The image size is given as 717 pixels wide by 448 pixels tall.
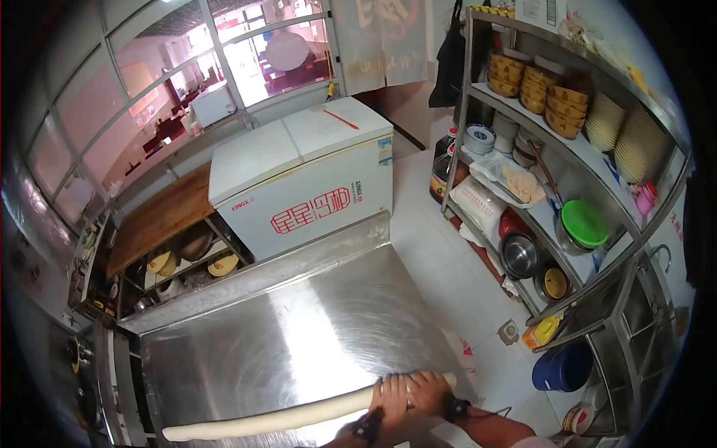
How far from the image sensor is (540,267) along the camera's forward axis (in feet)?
3.651

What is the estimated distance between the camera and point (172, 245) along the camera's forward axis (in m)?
1.322

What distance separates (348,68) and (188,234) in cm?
171.7

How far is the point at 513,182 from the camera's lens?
1.048 meters

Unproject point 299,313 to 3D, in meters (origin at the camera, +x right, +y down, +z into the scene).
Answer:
(-0.157, 0.255, 0.652)

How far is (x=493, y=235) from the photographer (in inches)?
54.80

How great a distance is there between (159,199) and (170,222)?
0.272m

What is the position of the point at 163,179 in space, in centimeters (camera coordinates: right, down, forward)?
(-138.5, -37.3, 124.0)

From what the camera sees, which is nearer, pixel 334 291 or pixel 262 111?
pixel 334 291

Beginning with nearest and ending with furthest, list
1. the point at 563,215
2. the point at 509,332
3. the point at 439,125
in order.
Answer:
the point at 563,215 < the point at 509,332 < the point at 439,125

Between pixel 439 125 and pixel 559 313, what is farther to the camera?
pixel 439 125

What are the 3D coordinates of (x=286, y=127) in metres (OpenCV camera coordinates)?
(-0.408, -0.654, 1.318)

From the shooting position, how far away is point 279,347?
23.26 inches

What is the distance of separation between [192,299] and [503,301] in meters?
1.737

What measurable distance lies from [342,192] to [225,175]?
851mm

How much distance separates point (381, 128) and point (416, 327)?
1.010 m

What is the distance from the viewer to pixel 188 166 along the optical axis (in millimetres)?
1401

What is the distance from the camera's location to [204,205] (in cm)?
114.2

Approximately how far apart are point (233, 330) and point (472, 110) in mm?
1765

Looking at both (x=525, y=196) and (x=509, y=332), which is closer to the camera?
(x=525, y=196)

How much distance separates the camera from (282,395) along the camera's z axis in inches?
20.00

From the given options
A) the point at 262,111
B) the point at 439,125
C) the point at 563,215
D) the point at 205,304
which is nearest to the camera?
the point at 205,304

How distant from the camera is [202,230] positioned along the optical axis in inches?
53.03
